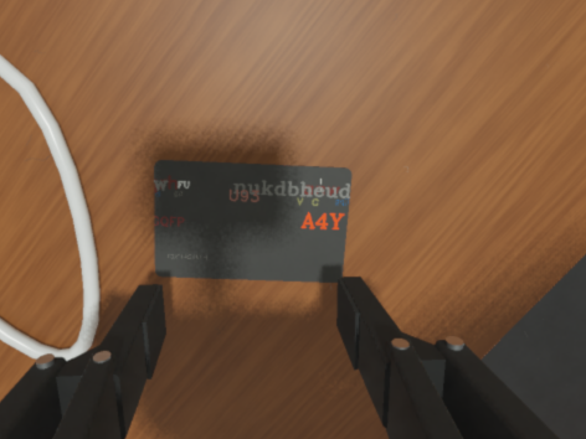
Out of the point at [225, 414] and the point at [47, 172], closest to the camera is the point at [47, 172].
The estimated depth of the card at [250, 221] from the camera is 18.7 cm.
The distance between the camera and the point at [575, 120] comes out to 18.9 cm.
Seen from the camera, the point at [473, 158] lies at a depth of 19.0 cm.
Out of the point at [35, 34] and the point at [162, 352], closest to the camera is the point at [35, 34].
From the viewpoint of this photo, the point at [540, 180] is 19.6 cm away.
